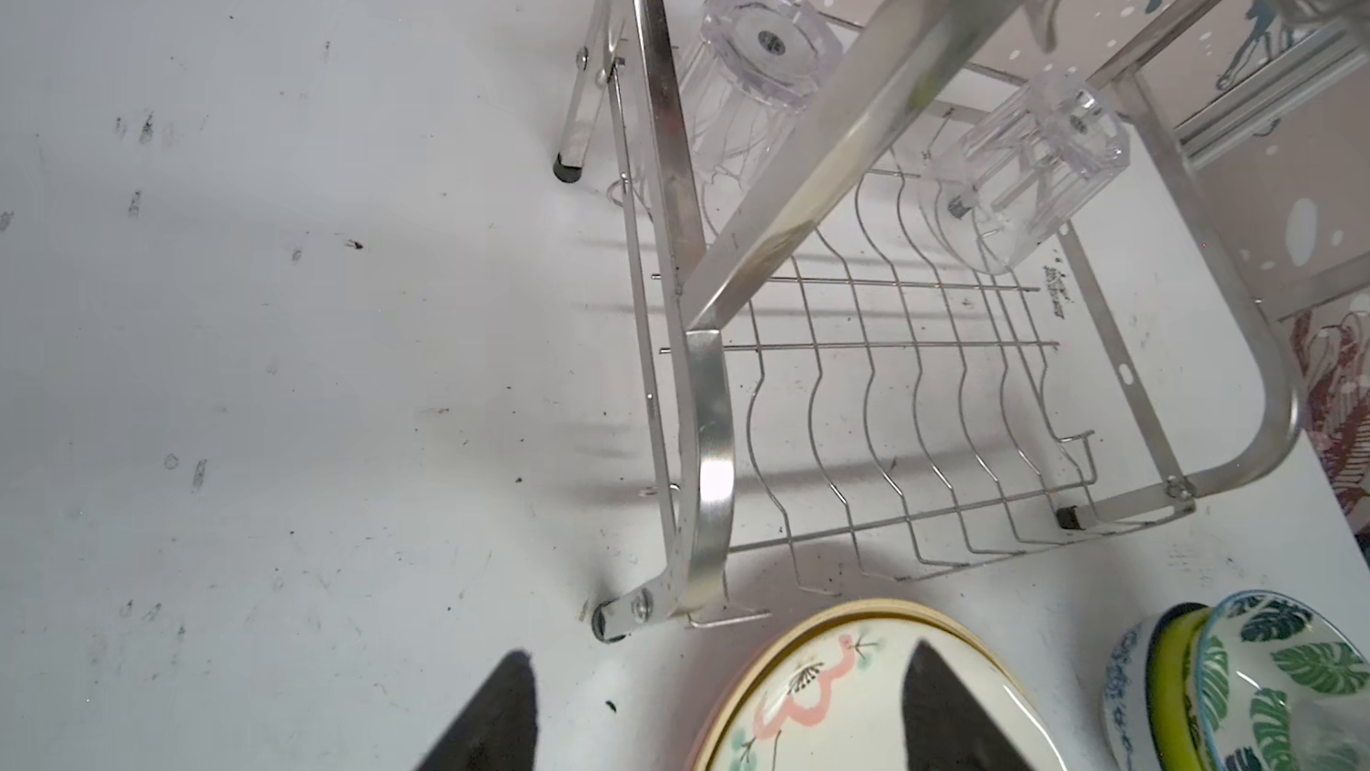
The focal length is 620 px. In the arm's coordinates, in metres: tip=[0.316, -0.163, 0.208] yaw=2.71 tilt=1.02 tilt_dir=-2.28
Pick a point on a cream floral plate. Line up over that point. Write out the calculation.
Cream floral plate: at (793, 735)
Spot straight below the gripper: (517, 679)
Gap right in the picture ≈ 0.110 m
Gap up in the picture ≈ -0.020 m
Picture right, in the arm's axes = (cos(yaw), sin(yaw)) = (cos(2.71), sin(2.71)) = (-0.908, 0.418)
Picture up, in the arm's axes = (-sin(yaw), cos(yaw)) = (-0.418, -0.908)
Move = gap right · picture right + gap up · picture up = 0.110 · (-0.908, 0.418) + (-0.020) · (-0.418, -0.908) = (-0.092, 0.064) m
New position = tip + move = (0.316, -0.163) + (-0.092, 0.064) = (0.224, -0.099) m
Distance to move = √((-0.092)² + 0.064²) = 0.112 m
Lined up to begin with (within 0.02 m)? 0.112 ≥ 0.02, so no
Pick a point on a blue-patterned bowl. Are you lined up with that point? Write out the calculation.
Blue-patterned bowl: at (1128, 698)
Spot straight below the gripper: (517, 679)
Gap right in the picture ≈ 0.301 m
Gap up in the picture ≈ -0.011 m
Picture right, in the arm's axes = (cos(yaw), sin(yaw)) = (cos(2.71), sin(2.71)) = (-0.908, 0.418)
Picture up, in the arm's axes = (-sin(yaw), cos(yaw)) = (-0.418, -0.908)
Move = gap right · picture right + gap up · picture up = 0.301 · (-0.908, 0.418) + (-0.011) · (-0.418, -0.908) = (-0.269, 0.136) m
New position = tip + move = (0.316, -0.163) + (-0.269, 0.136) = (0.047, -0.027) m
Distance to move = √((-0.269)² + 0.136²) = 0.301 m
Lined up (within 0.02 m)? 0.301 ≥ 0.02, so no
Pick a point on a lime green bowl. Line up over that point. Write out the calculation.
Lime green bowl: at (1170, 735)
Spot straight below the gripper: (517, 679)
Gap right in the picture ≈ 0.298 m
Gap up in the picture ≈ -0.025 m
Picture right, in the arm's axes = (cos(yaw), sin(yaw)) = (cos(2.71), sin(2.71)) = (-0.908, 0.418)
Picture up, in the arm's axes = (-sin(yaw), cos(yaw)) = (-0.418, -0.908)
Move = gap right · picture right + gap up · picture up = 0.298 · (-0.908, 0.418) + (-0.025) · (-0.418, -0.908) = (-0.260, 0.147) m
New position = tip + move = (0.316, -0.163) + (-0.260, 0.147) = (0.056, -0.016) m
Distance to move = √((-0.260)² + 0.147²) = 0.299 m
Lined up to begin with (within 0.02 m)? 0.299 ≥ 0.02, so no
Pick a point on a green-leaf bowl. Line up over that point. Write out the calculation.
Green-leaf bowl: at (1271, 678)
Spot straight below the gripper: (517, 679)
Gap right in the picture ≈ 0.390 m
Gap up in the picture ≈ -0.003 m
Picture right, in the arm's axes = (cos(yaw), sin(yaw)) = (cos(2.71), sin(2.71)) = (-0.908, 0.418)
Picture up, in the arm's axes = (-sin(yaw), cos(yaw)) = (-0.418, -0.908)
Move = gap right · picture right + gap up · picture up = 0.390 · (-0.908, 0.418) + (-0.003) · (-0.418, -0.908) = (-0.353, 0.166) m
New position = tip + move = (0.316, -0.163) + (-0.353, 0.166) = (-0.037, 0.003) m
Distance to move = √((-0.353)² + 0.166²) = 0.390 m
Lined up to begin with (within 0.02 m)? 0.390 ≥ 0.02, so no
